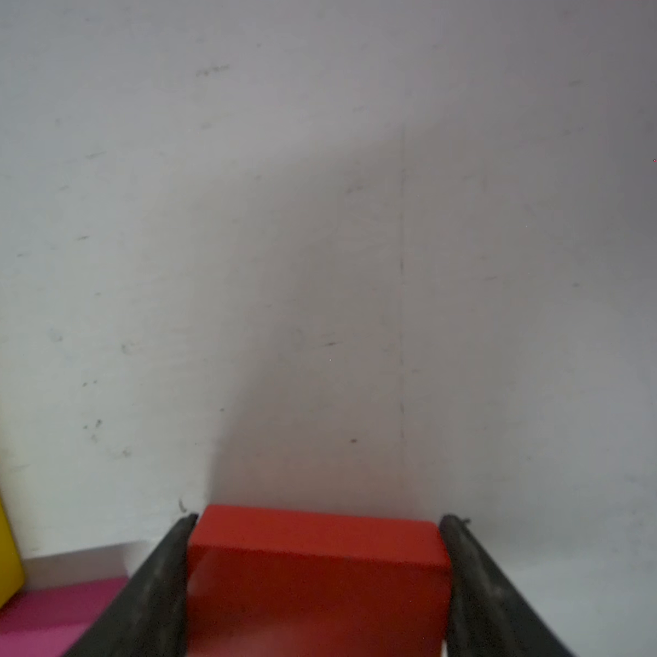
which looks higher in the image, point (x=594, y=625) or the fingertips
In the image, the fingertips appear higher than point (x=594, y=625).
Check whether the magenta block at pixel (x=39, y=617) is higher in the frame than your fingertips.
No.
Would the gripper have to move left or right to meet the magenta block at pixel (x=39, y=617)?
My answer: left.
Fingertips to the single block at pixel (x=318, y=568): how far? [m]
Close to 0.015 m.
